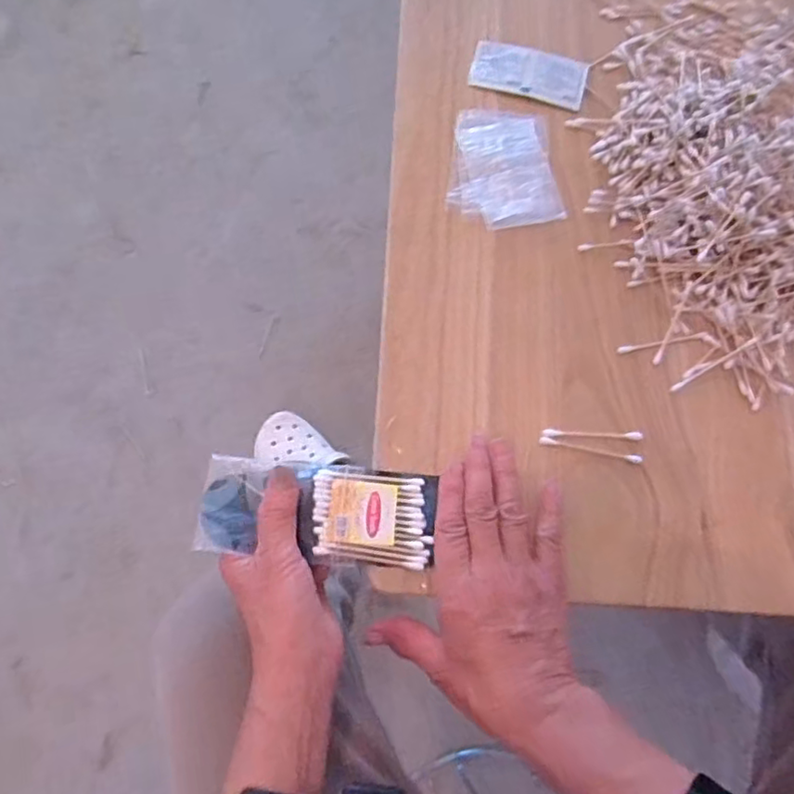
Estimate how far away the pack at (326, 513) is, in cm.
40.4
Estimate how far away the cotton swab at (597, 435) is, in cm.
44.1
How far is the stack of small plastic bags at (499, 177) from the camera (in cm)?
51.0
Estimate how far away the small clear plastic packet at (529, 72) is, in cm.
54.4
